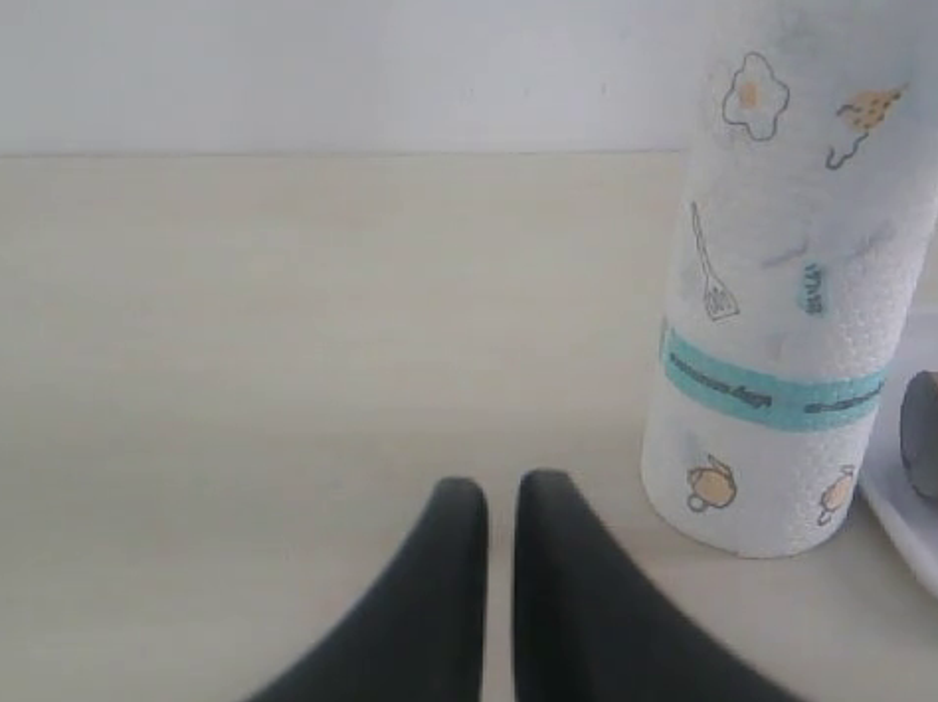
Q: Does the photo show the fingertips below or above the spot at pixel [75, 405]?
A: below
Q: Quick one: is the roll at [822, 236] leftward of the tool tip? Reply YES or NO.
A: NO
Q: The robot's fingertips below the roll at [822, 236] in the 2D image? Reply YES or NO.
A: YES
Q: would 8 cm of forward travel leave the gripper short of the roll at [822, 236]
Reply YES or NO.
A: YES
